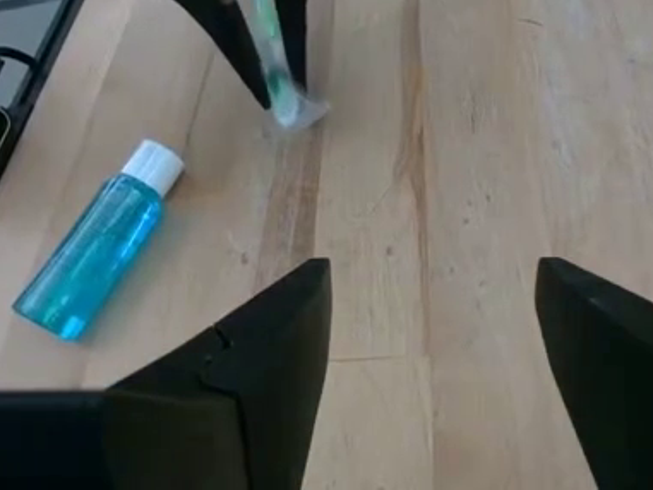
For alignment with the crumpled wrap at [292, 105], what lateral step should the arm take?
=> Should be 5.2 cm left.
how far forward must the claw go to be level with the crumpled wrap at [292, 105]
=> It's 16.3 cm.
